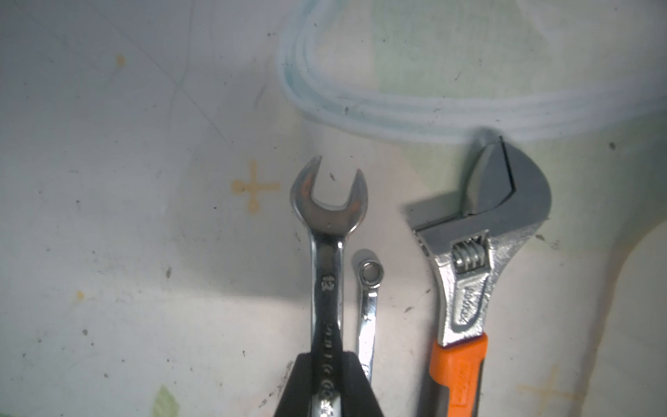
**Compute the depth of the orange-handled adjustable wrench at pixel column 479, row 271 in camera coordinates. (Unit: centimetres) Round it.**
11 centimetres

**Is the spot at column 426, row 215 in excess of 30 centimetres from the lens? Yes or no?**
no

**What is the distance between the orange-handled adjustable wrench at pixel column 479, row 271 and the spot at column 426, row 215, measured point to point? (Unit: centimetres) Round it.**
3 centimetres

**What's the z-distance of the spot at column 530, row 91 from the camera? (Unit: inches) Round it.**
4 inches

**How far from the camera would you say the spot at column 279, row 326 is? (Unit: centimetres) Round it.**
13 centimetres

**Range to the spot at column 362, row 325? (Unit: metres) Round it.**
0.12 metres

